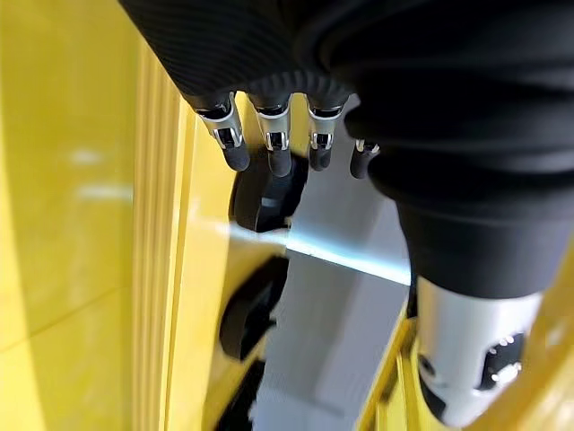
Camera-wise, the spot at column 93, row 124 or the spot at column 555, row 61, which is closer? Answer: the spot at column 555, row 61
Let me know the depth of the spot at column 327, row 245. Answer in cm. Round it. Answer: approximately 109 cm
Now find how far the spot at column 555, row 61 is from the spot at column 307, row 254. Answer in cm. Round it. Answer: approximately 109 cm
